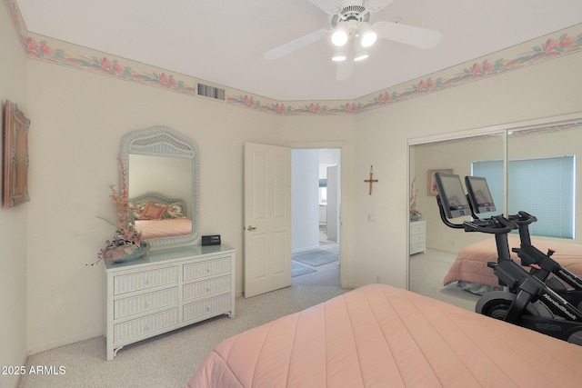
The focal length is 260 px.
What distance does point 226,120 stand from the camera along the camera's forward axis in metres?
3.31

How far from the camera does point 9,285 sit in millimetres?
1674

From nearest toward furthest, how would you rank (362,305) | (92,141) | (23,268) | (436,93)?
1. (362,305)
2. (23,268)
3. (92,141)
4. (436,93)

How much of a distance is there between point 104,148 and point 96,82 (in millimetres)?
621

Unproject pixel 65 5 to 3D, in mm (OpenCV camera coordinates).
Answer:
(-1619, -1354, 1872)

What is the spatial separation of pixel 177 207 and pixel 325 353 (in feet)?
7.60

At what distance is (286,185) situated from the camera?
376 centimetres

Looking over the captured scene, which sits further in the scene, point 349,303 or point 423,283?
point 423,283

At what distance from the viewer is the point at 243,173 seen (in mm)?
3436

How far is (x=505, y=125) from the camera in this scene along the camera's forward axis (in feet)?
7.90

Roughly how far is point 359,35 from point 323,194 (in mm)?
8994

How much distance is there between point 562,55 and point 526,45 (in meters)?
0.28

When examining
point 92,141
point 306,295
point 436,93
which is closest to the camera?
point 92,141

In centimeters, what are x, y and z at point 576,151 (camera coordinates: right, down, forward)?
(229, -34, 209)

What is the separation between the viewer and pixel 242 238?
11.4ft

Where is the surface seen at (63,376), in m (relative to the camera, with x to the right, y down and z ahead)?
(-1.70, 1.36, 1.94)

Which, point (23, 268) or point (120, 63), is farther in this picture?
point (120, 63)

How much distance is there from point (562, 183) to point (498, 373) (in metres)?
2.01

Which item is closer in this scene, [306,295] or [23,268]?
[23,268]

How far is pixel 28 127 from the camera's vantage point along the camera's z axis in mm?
2033

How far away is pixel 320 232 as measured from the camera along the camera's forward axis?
8.69 metres

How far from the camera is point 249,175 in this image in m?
3.39

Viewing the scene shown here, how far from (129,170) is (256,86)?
1.76 metres
